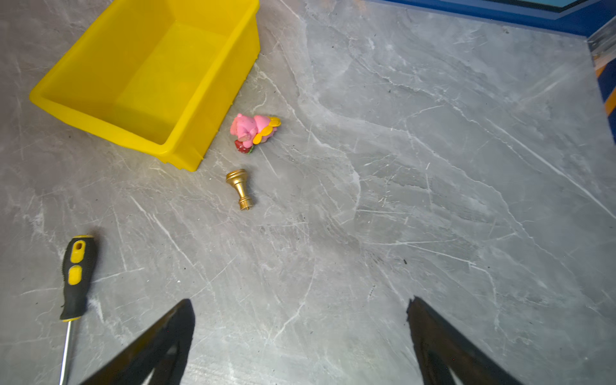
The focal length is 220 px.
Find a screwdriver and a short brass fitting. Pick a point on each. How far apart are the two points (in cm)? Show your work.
Screwdriver: at (80, 255), depth ≈ 24.2 cm
Short brass fitting: at (236, 177), depth ≈ 26.8 cm
Difference across the image ≈ 18.8 cm
Depth difference = 26.8 − 24.2 = 2.6 cm
Distance = √(difference across the image² + depth difference²) = √(18.8² + 2.6²) = 19.0 cm
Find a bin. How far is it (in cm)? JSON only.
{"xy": [144, 84], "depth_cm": 33.1}
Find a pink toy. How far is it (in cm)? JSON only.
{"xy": [253, 130], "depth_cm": 27.6}
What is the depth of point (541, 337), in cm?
24.5
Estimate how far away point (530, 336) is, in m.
0.245
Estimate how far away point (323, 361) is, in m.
0.235
